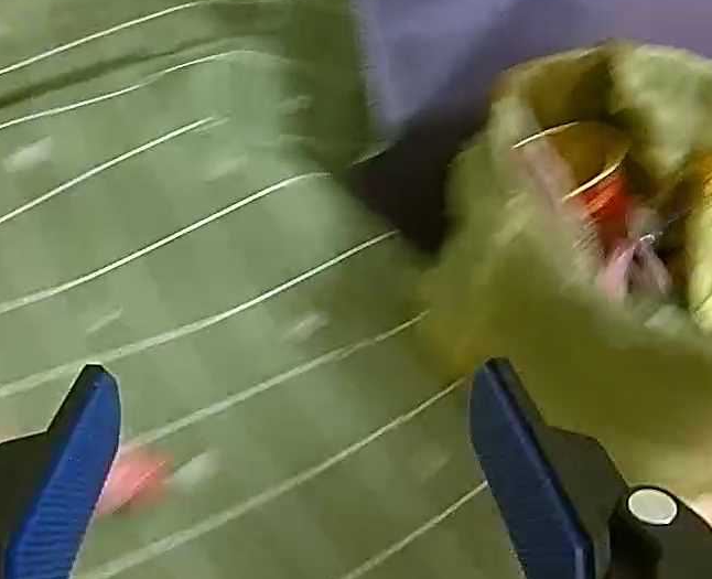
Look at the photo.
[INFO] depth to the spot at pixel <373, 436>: 299 millimetres
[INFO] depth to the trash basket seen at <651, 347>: 244 millimetres
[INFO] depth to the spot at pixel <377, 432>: 302 millimetres
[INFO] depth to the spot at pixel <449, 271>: 337 millimetres
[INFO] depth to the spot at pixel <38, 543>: 75 millimetres
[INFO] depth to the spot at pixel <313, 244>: 351 millimetres
